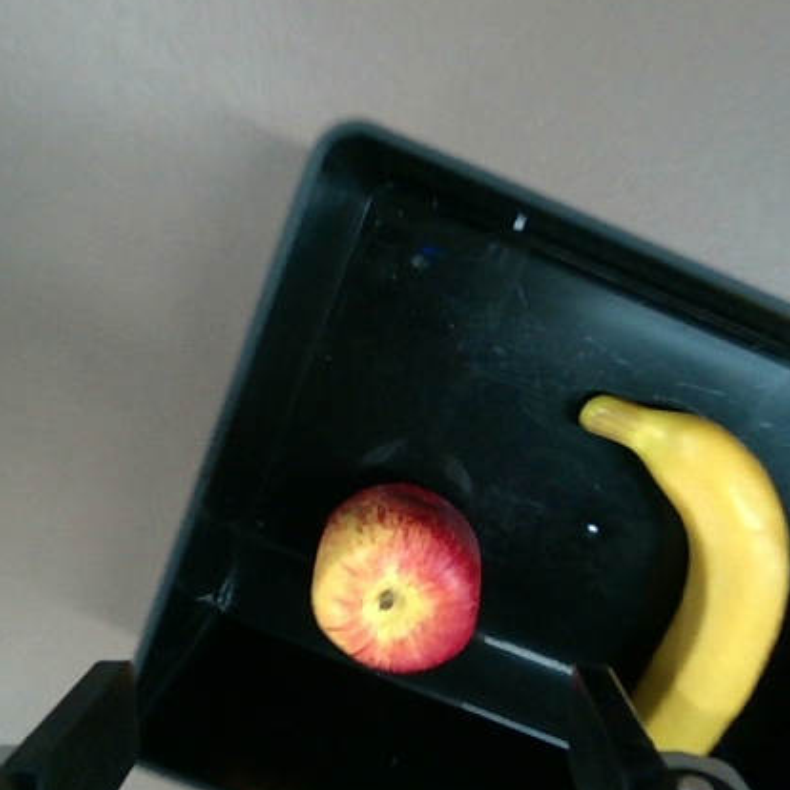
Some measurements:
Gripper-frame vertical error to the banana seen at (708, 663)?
5.4 centimetres down.
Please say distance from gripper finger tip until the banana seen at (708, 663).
~21.3 centimetres.
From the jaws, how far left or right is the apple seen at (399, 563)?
1.0 centimetres right.
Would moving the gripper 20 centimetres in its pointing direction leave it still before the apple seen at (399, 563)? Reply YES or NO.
NO.
